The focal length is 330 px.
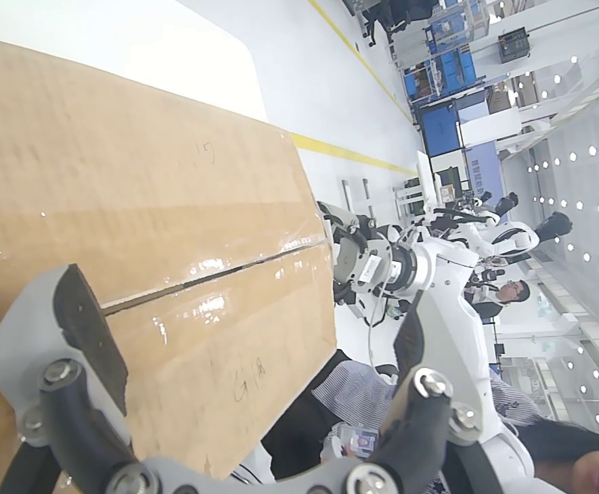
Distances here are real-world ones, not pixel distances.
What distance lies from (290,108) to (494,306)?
2961 millimetres

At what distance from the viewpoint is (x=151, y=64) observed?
0.412 m

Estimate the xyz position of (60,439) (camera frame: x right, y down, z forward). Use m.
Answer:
(-0.051, 0.041, 0.059)

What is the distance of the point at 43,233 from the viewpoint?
0.108 metres

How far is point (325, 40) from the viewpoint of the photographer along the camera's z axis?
343.1 centimetres

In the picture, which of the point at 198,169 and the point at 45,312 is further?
the point at 198,169

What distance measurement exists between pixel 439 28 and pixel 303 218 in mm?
8219

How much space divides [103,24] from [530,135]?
8.318m

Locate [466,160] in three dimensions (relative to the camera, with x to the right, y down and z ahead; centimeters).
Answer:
(332.2, -172.8, 697.1)

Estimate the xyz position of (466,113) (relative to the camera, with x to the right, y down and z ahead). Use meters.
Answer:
(3.459, -2.773, 7.289)

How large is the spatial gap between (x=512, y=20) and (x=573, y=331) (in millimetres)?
5991

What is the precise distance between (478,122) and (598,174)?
233.1 centimetres

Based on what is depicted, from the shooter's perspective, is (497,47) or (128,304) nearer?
(128,304)

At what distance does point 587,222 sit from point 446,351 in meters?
8.081

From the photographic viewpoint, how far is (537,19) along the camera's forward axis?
6459 millimetres

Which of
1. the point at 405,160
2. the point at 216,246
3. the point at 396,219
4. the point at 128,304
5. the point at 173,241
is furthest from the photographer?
the point at 405,160

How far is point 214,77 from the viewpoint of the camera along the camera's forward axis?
53.8cm

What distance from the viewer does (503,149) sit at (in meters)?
7.079

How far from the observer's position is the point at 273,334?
236mm

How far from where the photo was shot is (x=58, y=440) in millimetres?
59

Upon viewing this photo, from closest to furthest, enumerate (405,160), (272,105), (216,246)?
(216,246), (272,105), (405,160)

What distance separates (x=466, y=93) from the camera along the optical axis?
7.277m

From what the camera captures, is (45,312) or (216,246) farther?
(216,246)
